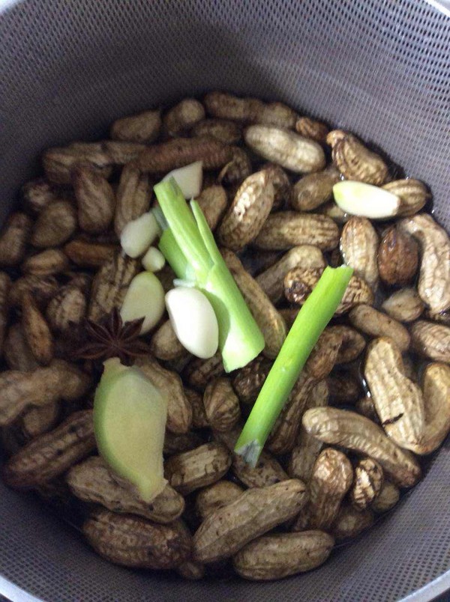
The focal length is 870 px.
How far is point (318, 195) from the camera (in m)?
0.315
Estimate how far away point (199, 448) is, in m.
0.287
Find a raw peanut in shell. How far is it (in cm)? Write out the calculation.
Location: (362, 442)
Edge pixels: (307, 410), (419, 475)
Size in pixels = sqrt((419 - 307)^2 + (475 - 410)^2) = 129 px
Real size: about 4.3 cm
Distance from the camera = focal length * real size / size in pixels = 870 * 4.3 / 129 = 29.0 cm
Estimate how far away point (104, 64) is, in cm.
30.3
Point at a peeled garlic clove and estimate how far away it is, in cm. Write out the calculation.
Location: (193, 321)
Edge pixels: (177, 287), (211, 356)
Size in pixels = sqrt((211 - 177)^2 + (356 - 287)^2) = 77 px
Real size: about 2.5 cm
Distance from the camera = focal length * real size / size in pixels = 870 * 2.5 / 77 = 28.2 cm
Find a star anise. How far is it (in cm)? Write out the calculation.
Location: (112, 339)
Edge pixels: (84, 340), (145, 343)
Size in pixels = sqrt((145 - 84)^2 + (343 - 340)^2) = 61 px
Real size: about 2.0 cm
Distance from the camera = focal length * real size / size in pixels = 870 * 2.0 / 61 = 28.5 cm
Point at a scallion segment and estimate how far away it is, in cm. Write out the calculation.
Location: (292, 360)
Edge pixels: (242, 456), (341, 266)
Size in pixels = sqrt((341 - 242)^2 + (456 - 266)^2) = 214 px
Real size: about 7.0 cm
Distance from the camera = focal length * real size / size in pixels = 870 * 7.0 / 214 = 28.5 cm
